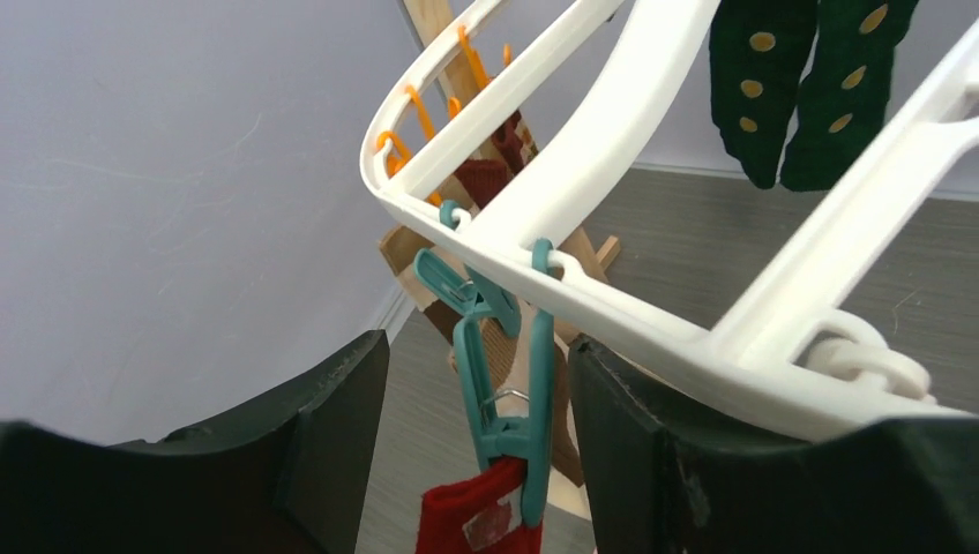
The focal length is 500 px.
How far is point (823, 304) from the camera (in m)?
0.08
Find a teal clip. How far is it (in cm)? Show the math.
Position in the image: (515, 438)
Edges: (469, 421), (551, 418)
Size in the image = √((551 - 469)² + (421 - 418)²) = 82 px
Physical size ≈ 2.2 cm
Distance from the camera = focal length · physical size / size in the image = 500 · 2.2 / 82 = 13.4 cm
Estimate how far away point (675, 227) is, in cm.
65.3
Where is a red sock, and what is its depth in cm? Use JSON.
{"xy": [470, 508], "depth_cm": 11.2}
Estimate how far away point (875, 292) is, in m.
0.52
